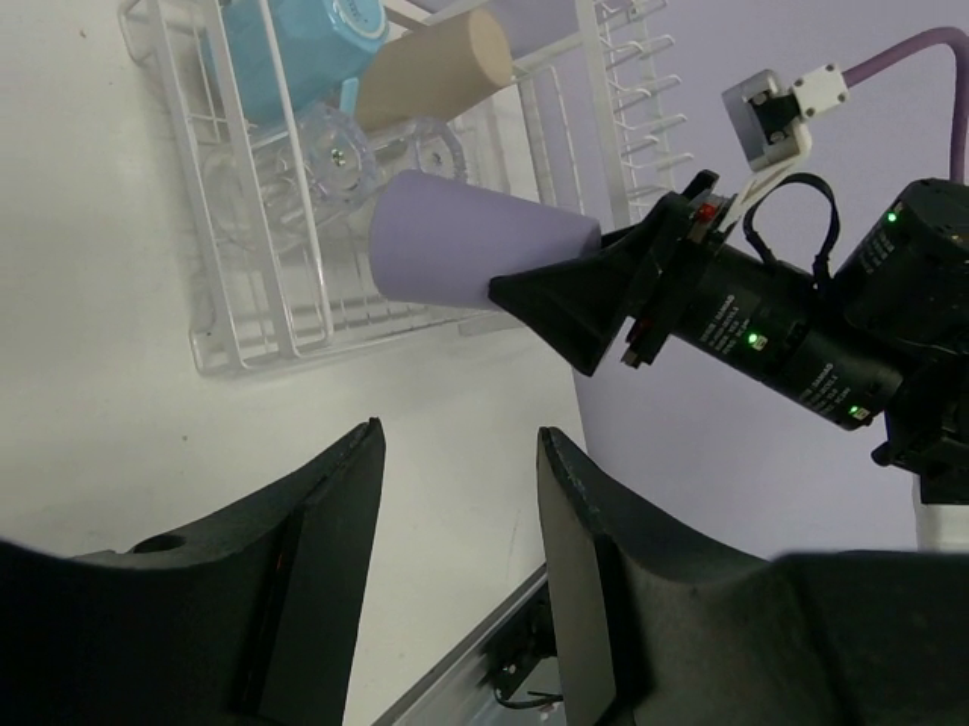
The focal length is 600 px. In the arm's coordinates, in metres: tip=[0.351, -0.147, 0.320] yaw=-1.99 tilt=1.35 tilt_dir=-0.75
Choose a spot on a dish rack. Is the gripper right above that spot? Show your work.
Dish rack: at (274, 309)
Where the gripper would land: (14, 489)
Error right in the image ≈ 0.079 m
Error up in the image ≈ 0.110 m
Image right, in the arm's axes = (cos(yaw), sin(yaw)) = (cos(-1.99), sin(-1.99)) = (-0.407, -0.913)
Image up, in the arm's axes = (-sin(yaw), cos(yaw)) = (0.913, -0.407)
Move = error right × image right + error up × image up = 0.079 × (-0.407, -0.913) + 0.110 × (0.913, -0.407) = (0.068, -0.117) m
New position = tip + move = (0.351, -0.147) + (0.068, -0.117) = (0.419, -0.264) m
Distance to move = √(0.068² + (-0.117)²) = 0.135 m
Lined up (within 0.02 m)? 0.135 ≥ 0.02, so no
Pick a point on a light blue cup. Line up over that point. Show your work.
Light blue cup: at (330, 38)
Where the gripper would land: (14, 489)
Error right in the image ≈ 0.059 m
Error up in the image ≈ 0.269 m
Image right, in the arm's axes = (cos(yaw), sin(yaw)) = (cos(-1.99), sin(-1.99)) = (-0.407, -0.913)
Image up, in the arm's axes = (-sin(yaw), cos(yaw)) = (0.913, -0.407)
Move = error right × image right + error up × image up = 0.059 × (-0.407, -0.913) + 0.269 × (0.913, -0.407) = (0.222, -0.163) m
New position = tip + move = (0.351, -0.147) + (0.222, -0.163) = (0.573, -0.310) m
Distance to move = √(0.222² + (-0.163)²) = 0.275 m
Lined up before moving (within 0.02 m)? 0.275 ≥ 0.02, so no
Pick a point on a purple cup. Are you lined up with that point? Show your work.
Purple cup: at (445, 235)
Where the gripper would land: (14, 489)
Error right in the image ≈ 0.122 m
Error up in the image ≈ 0.149 m
Image right, in the arm's axes = (cos(yaw), sin(yaw)) = (cos(-1.99), sin(-1.99)) = (-0.407, -0.913)
Image up, in the arm's axes = (-sin(yaw), cos(yaw)) = (0.913, -0.407)
Move = error right × image right + error up × image up = 0.122 × (-0.407, -0.913) + 0.149 × (0.913, -0.407) = (0.086, -0.172) m
New position = tip + move = (0.351, -0.147) + (0.086, -0.172) = (0.437, -0.319) m
Distance to move = √(0.086² + (-0.172)²) = 0.192 m
Lined up (within 0.02 m)? 0.192 ≥ 0.02, so no
